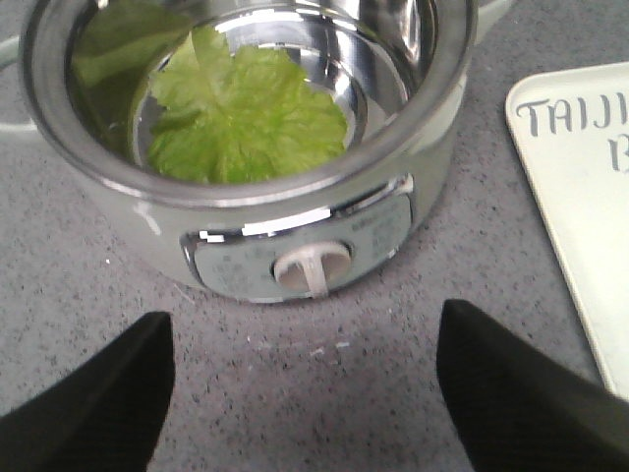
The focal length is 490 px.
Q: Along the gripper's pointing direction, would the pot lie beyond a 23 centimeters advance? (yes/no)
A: no
